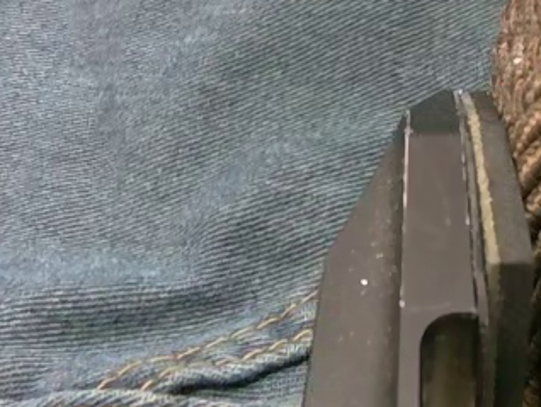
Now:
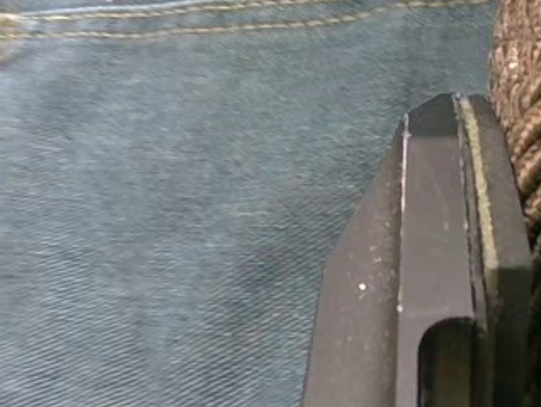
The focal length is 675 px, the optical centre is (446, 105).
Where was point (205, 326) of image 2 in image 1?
[176, 108]
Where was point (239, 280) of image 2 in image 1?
[215, 69]
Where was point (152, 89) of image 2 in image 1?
out of view
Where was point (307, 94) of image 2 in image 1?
out of view
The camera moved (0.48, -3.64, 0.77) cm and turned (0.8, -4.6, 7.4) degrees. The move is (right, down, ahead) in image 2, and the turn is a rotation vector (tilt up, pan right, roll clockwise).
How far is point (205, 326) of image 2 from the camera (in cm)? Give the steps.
In image 1: (176, 108)
Lens distortion: small
Corrected for the turn = (176, 108) rotated by (-0.8, 4.6, -7.4) degrees = (240, 148)
Parallax in y = 148 − 326 = -178 px
Pixels from centre = 148 − 105 = 43 px
Depth = (focal length × move down − pixels from centre × move ahead) / parallax = (675 × (-3.64) − 43 × 0.77) / (-178) = (-2457 − 33.11) / (-178) = -2490.11 / (-178) = 14.0 cm
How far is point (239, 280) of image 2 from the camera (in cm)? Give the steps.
In image 1: (215, 69)
Lens distortion: small
Corrected for the turn = (215, 69) rotated by (-0.8, 4.6, -7.4) degrees = (272, 105)
Parallax in y = 105 − 280 = -175 px
Pixels from centre = 105 − 105 = 0 px
Depth = (focal length × move down − pixels from centre × move ahead) / parallax = (675 × (-3.64) − 0 × 0.77) / (-175) = (-2457 − 0) / (-175) = -2457 / (-175) = 14.0 cm
